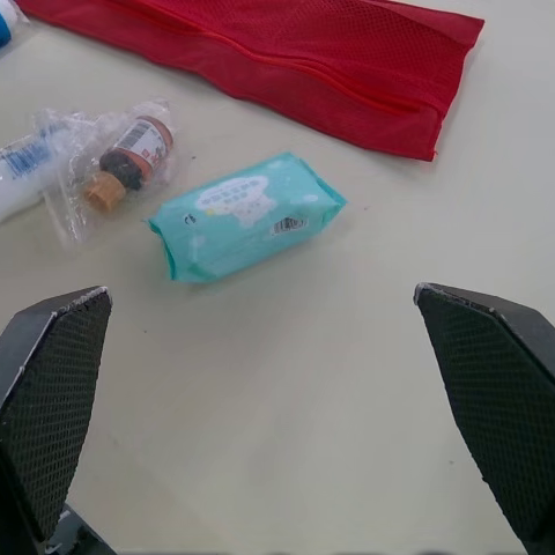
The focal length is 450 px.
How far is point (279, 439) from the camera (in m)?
0.189
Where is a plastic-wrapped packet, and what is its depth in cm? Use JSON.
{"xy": [121, 158], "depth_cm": 25.2}
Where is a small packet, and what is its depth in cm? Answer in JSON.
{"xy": [224, 226], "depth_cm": 21.6}
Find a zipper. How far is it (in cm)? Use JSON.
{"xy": [165, 20], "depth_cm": 32.6}
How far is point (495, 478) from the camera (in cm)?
7.3
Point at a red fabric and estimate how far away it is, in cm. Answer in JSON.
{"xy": [367, 72], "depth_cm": 31.4}
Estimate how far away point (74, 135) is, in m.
0.260
